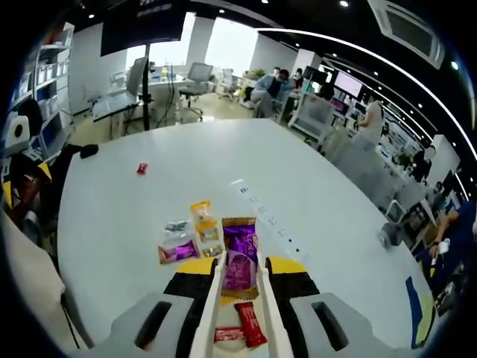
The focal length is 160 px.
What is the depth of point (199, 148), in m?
0.576
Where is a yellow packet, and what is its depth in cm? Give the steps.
Position in the image: (206, 223)
Opposite edges: (195, 224), (215, 219)
Size in pixels = √((215 - 195)² + (224 - 219)²) = 21 px
Actual size ≈ 4.7 cm
Depth = focal length · actual size / size in pixels = 160 · 4.7 / 21 = 35.8 cm
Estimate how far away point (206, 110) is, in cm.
298.2
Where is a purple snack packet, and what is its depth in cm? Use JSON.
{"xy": [188, 250], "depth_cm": 29.2}
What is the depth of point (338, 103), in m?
1.976
